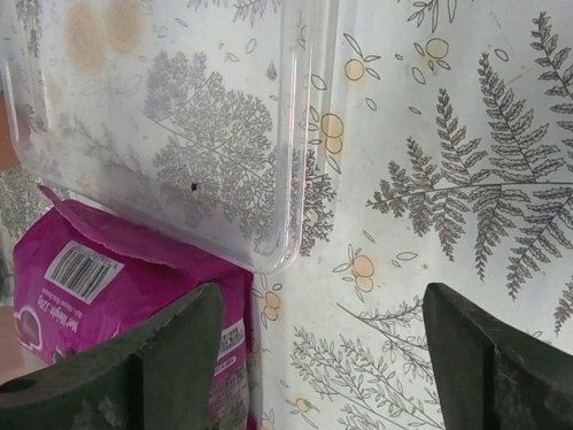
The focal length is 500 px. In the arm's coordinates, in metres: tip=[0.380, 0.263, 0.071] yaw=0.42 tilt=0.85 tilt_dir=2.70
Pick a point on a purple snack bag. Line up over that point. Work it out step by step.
Purple snack bag: pixel (102, 271)
Spot straight below the gripper: (413, 246)
Gap right in the image ≈ -0.134 m
Gap up in the image ≈ -0.022 m
Image right, in the arm's axes = (cos(yaw), sin(yaw)) = (cos(0.42), sin(0.42)) = (0.913, 0.408)
Image up, in the arm's axes = (-sin(yaw), cos(yaw)) = (-0.408, 0.913)
Move = gap right · image right + gap up · image up = -0.134 · (0.913, 0.408) + (-0.022) · (-0.408, 0.913) = (-0.113, -0.075) m
Target = tip + move = (0.380, 0.263) + (-0.113, -0.075) = (0.267, 0.188) m
Distance to move = √((-0.113)² + (-0.075)²) = 0.136 m
Lined up already (within 0.02 m)? 0.136 ≥ 0.02, so no
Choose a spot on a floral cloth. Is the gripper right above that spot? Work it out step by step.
Floral cloth: pixel (558, 117)
Spot straight below the gripper: (413, 246)
Gap right in the image ≈ 0.048 m
Gap up in the image ≈ 0.051 m
Image right, in the arm's axes = (cos(yaw), sin(yaw)) = (cos(0.42), sin(0.42)) = (0.913, 0.408)
Image up, in the arm's axes = (-sin(yaw), cos(yaw)) = (-0.408, 0.913)
Move = gap right · image right + gap up · image up = 0.048 · (0.913, 0.408) + 0.051 · (-0.408, 0.913) = (0.023, 0.066) m
Target = tip + move = (0.380, 0.263) + (0.023, 0.066) = (0.403, 0.329) m
Distance to move = √(0.023² + 0.066²) = 0.070 m
Lined up (within 0.02 m)? 0.070 ≥ 0.02, so no
